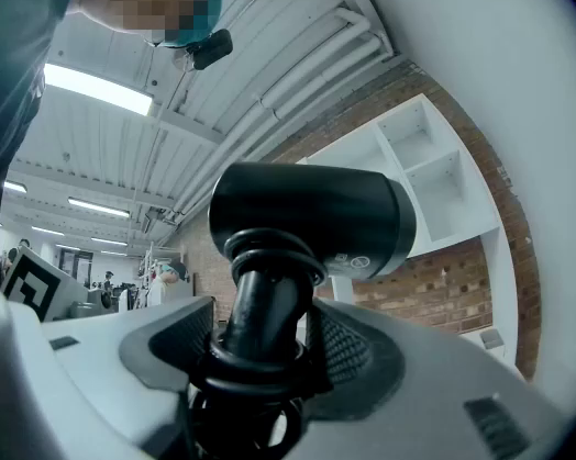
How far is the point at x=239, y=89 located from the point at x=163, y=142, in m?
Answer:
1.21
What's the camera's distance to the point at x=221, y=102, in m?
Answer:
1.31
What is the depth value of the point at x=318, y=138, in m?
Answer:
1.29
